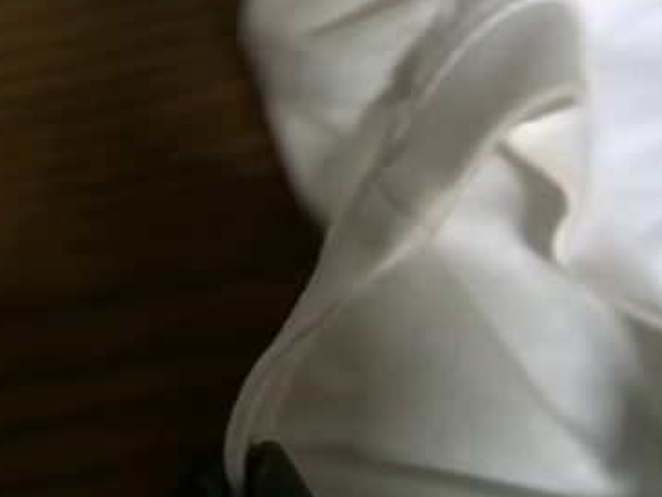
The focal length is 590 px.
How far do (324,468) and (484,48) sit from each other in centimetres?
9.0

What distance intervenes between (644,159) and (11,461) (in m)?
0.137

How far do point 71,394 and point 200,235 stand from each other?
0.039 metres

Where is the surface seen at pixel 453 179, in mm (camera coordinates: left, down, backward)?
(-23, -13, -121)

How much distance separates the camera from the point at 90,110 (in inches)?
4.66

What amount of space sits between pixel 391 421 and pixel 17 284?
0.077 metres

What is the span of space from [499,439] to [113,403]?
7.2cm

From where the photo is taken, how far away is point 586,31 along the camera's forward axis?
0.439 feet

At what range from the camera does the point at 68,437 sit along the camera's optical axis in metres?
0.104

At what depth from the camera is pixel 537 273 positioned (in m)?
0.121

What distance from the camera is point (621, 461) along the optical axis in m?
0.116

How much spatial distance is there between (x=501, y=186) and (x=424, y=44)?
0.034 metres

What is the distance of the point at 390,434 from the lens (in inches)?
4.34

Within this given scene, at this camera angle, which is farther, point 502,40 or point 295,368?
point 502,40

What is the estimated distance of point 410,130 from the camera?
123mm

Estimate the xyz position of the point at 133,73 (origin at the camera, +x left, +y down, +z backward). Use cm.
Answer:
(4.2, -3.7, -12.1)

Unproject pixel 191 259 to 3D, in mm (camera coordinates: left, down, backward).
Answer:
(28, 2, -115)

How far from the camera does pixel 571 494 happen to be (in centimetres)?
11.3

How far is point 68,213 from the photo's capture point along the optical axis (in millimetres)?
113
